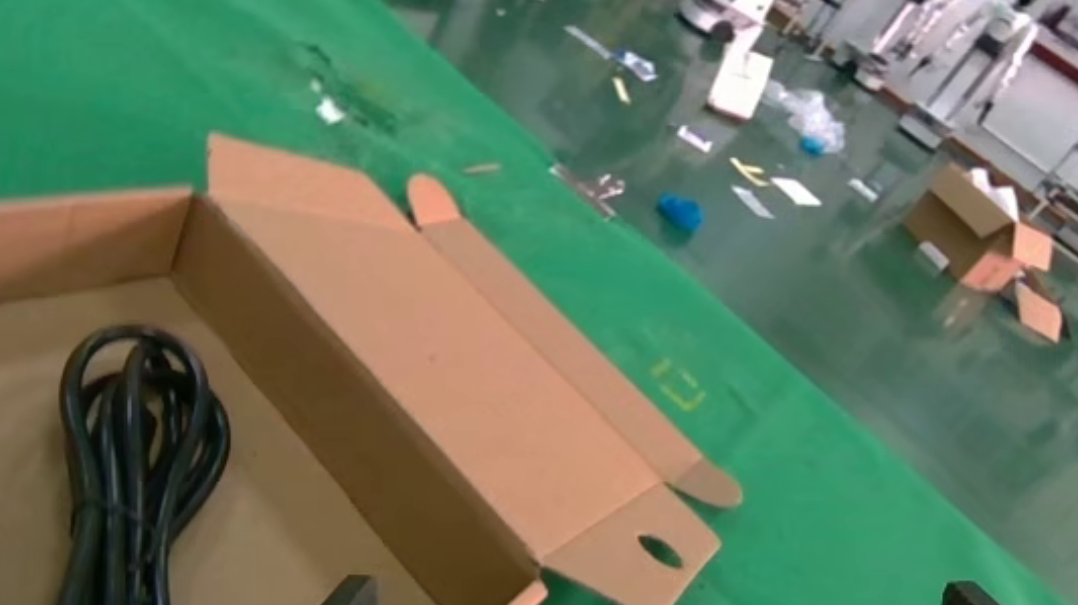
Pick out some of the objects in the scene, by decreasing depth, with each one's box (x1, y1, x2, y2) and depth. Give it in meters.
- clear plastic bag: [765, 81, 845, 154]; 5.019 m
- open cardboard box: [904, 164, 1062, 340]; 3.892 m

